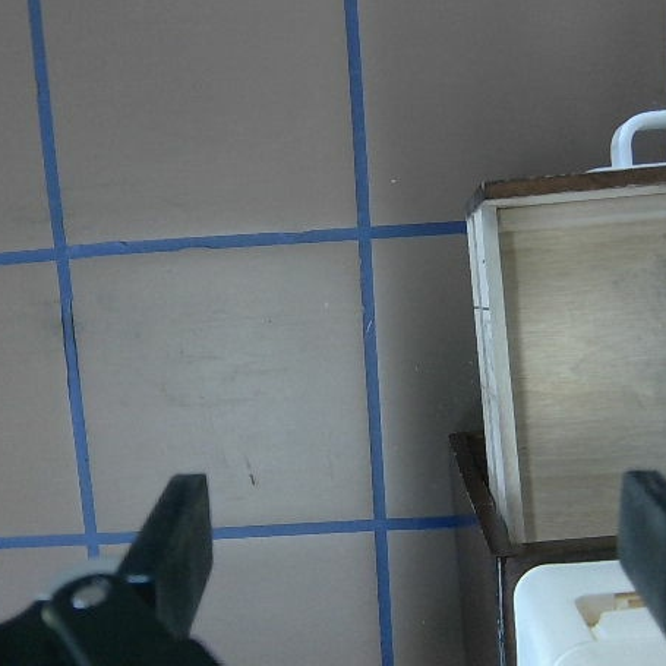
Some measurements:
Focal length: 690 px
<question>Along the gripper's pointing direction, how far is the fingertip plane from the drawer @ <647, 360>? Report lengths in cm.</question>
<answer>25.7 centimeters more.</answer>
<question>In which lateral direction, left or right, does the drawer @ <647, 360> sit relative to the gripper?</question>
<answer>For the drawer @ <647, 360>, it's right.</answer>
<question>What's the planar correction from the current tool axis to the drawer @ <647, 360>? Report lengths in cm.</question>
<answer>It's 15.4 centimeters to the right and 4.3 centimeters down.</answer>
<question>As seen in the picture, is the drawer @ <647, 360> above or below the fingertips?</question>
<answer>The drawer @ <647, 360> appears above the fingertips in the picture.</answer>
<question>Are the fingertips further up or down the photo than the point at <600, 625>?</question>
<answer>The fingertips are further up in the photo.</answer>
